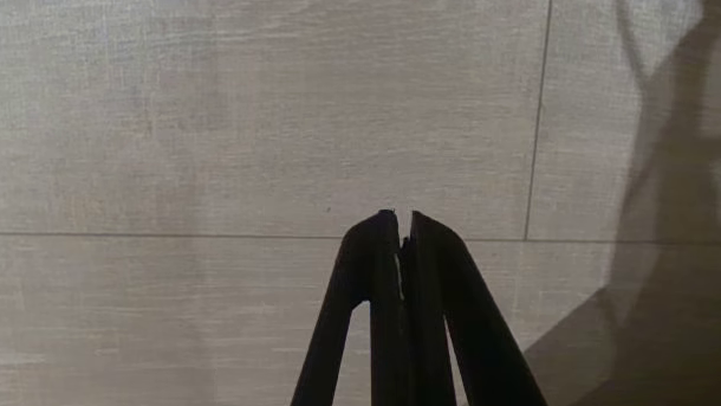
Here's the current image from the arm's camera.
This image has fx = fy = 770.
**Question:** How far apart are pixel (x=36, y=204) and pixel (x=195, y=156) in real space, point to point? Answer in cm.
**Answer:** 10.0 cm

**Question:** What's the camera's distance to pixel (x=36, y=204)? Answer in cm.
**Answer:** 44.4 cm

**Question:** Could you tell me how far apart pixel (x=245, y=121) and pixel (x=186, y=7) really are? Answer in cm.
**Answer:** 6.7 cm

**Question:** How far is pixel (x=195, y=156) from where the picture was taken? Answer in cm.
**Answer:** 43.7 cm

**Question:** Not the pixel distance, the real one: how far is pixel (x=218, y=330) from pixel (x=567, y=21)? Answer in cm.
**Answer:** 26.8 cm

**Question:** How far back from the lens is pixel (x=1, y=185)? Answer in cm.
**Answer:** 44.0 cm

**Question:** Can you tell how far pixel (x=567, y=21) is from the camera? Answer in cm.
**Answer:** 41.8 cm

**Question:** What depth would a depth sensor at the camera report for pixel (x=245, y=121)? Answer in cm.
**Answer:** 43.1 cm

